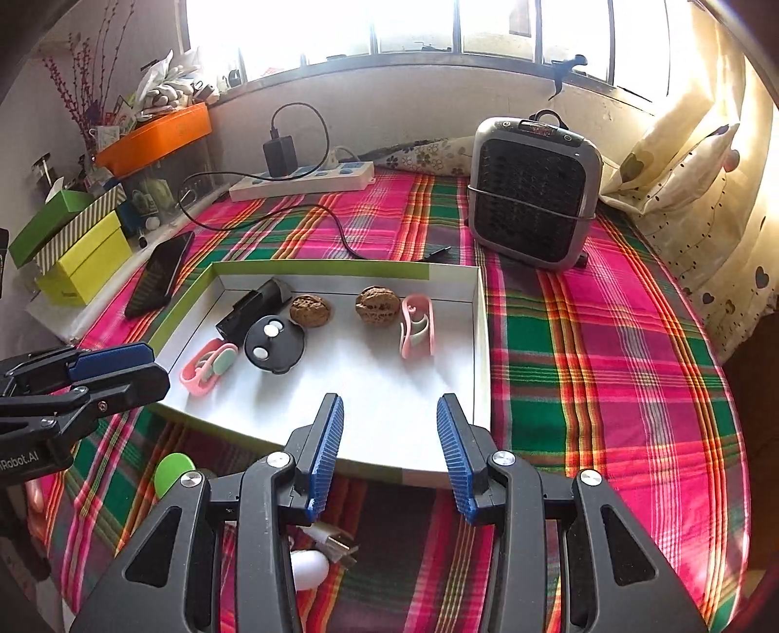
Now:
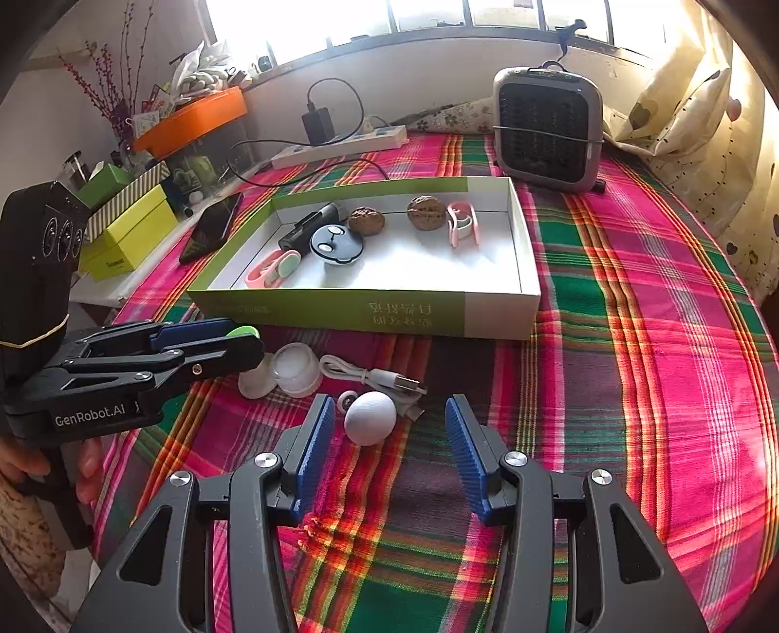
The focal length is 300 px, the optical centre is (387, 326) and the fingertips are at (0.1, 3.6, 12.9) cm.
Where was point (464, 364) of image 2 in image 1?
[399, 520]
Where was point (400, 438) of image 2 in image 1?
[334, 580]
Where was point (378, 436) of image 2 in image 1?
[311, 584]
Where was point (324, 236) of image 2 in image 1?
[261, 336]
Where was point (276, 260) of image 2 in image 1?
[213, 354]
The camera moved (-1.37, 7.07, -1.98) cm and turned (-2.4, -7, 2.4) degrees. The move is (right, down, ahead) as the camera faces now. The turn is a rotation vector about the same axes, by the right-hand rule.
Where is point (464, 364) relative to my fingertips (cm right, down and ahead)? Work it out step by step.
Same point in image 1: (399, 520)
Lens distortion: too large to triangulate
Depth ≈ 15.5 cm
Right of the camera = (x - centre x) · depth / focal length = (464 - 387) · 15.5 / 300 = 4.0 cm
Down from the camera = (y - centre y) · depth / focal length = (364 - 326) · 15.5 / 300 = 2.0 cm
From the fingertips = (right, down, depth) - fingertips = (4.0, 2.0, 15.5) - (0.1, 3.6, 12.9) = (3.9, -1.6, 2.6) cm
If I closed now, would that point be between the fingertips? no
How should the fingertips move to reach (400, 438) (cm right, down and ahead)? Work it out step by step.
Same point in image 1: (334, 580)
Lens distortion: too large to triangulate
Depth ≈ 13.5 cm
Right of the camera ≈ 0.6 cm
Down from the camera ≈ 5.3 cm
From the fingertips = (right, down, depth) - fingertips = (0.6, 5.3, 13.5) - (0.1, 3.6, 12.9) = (0.5, 1.7, 0.6) cm
If I closed now, would that point be between the fingertips? maybe
